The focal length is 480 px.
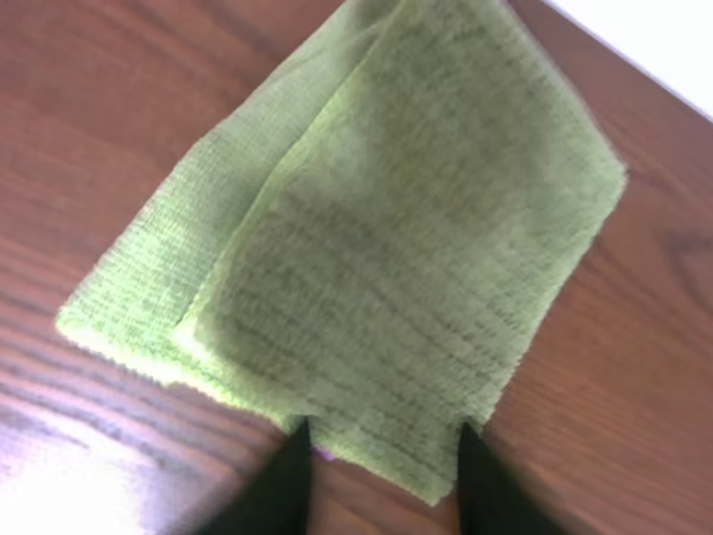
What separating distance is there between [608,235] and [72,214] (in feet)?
1.062

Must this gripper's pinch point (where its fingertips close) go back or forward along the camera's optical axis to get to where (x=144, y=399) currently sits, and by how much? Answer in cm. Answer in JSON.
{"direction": "forward", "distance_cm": 15.7}

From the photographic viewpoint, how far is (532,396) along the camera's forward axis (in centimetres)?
30.8

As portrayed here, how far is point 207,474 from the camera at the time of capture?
0.851 feet

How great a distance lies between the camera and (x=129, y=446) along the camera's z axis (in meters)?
0.250

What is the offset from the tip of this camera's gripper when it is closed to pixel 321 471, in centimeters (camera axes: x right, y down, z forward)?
(-2.3, 8.2, 17.9)

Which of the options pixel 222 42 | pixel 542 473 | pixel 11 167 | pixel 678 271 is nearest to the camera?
pixel 11 167

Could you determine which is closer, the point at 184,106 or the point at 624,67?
the point at 184,106

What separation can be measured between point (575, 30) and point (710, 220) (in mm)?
174

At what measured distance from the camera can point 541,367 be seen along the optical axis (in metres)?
0.309

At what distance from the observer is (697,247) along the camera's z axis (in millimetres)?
343

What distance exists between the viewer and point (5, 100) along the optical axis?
237 mm

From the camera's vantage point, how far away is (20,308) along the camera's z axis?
23.8 cm

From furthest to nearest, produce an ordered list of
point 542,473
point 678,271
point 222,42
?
point 678,271, point 542,473, point 222,42

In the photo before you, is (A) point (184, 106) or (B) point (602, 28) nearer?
(A) point (184, 106)

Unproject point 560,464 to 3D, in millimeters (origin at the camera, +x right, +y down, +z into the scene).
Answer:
(136, 131, 313)

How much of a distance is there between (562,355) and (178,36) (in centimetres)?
29.7

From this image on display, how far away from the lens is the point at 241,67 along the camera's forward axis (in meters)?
0.263

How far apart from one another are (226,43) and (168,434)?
209mm

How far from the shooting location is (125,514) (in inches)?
9.83

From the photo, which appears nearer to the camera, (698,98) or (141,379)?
(141,379)

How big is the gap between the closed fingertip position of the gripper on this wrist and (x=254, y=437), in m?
0.189

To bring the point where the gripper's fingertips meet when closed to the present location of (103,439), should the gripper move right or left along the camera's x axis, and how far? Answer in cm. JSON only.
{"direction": "left", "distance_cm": 13.1}

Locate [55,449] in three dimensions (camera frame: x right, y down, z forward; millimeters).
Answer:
(-147, 89, 242)

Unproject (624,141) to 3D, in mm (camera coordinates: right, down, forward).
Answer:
(188, -88, 327)

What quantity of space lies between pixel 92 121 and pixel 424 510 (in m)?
0.283

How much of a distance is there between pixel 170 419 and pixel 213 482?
0.135ft
